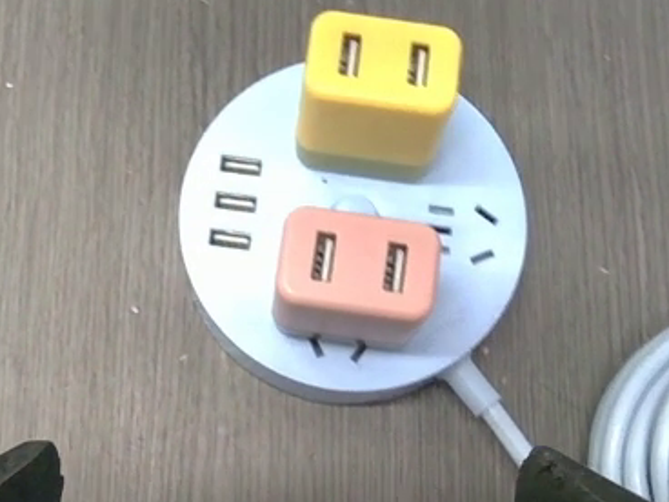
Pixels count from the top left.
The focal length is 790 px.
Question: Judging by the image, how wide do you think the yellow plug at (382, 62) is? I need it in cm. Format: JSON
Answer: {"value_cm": 3.9}

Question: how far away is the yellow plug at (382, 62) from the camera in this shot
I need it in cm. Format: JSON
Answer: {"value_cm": 20.2}

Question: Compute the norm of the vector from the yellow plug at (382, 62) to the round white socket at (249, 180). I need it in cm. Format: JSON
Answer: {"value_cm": 5.8}

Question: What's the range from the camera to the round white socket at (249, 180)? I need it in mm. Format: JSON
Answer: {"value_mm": 243}

